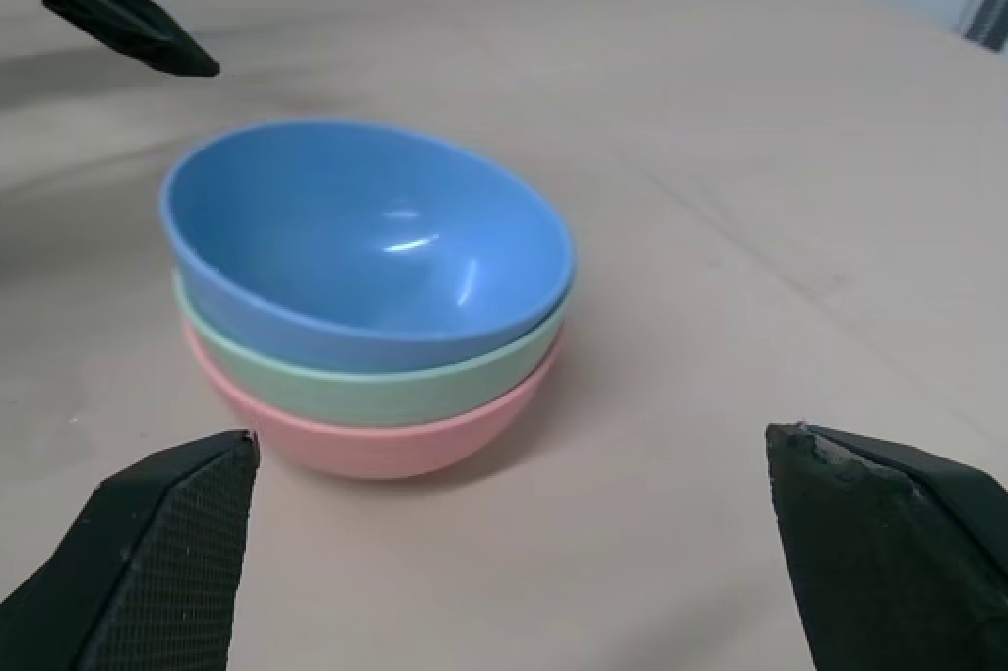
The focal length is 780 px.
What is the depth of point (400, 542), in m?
0.251
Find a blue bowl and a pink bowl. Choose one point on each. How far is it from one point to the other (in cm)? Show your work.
Blue bowl: at (347, 246), depth ≈ 31.4 cm
Pink bowl: at (333, 449), depth ≈ 24.1 cm
Offset across the image ≈ 7.4 cm
Depth offset = 31.4 − 24.1 = 7.3 cm
Straight-line distance = √(offset across the image² + depth offset²) = √(7.4² + 7.3²) = 10.4 cm
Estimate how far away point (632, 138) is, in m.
0.472
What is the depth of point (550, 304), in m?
0.237
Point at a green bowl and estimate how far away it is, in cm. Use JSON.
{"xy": [436, 394], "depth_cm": 22.9}
